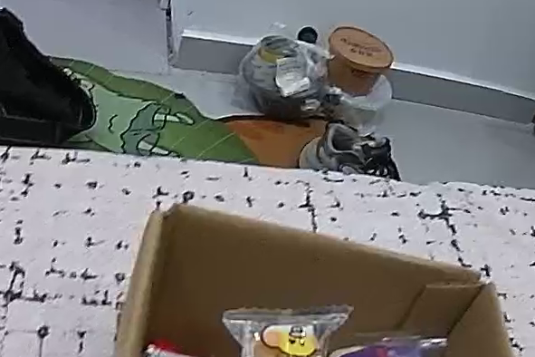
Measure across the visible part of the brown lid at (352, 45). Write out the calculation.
Actual span ≈ 13.8 cm
Endpoints: (331, 34), (391, 65)
Span in the image = √((391 − 331)² + (65 − 34)²) = 68 px
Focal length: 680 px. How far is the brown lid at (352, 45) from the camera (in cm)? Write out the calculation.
Depth = focal length × actual span ÷ span in the image = 680 × 13.8 ÷ 68 = 138.0 cm
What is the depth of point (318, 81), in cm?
129.5
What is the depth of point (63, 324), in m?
0.337
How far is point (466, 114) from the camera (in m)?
1.599
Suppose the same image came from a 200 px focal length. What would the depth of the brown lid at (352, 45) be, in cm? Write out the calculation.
Depth = focal length × actual span ÷ span in the image = 200 × 13.8 ÷ 68 = 40.6 cm
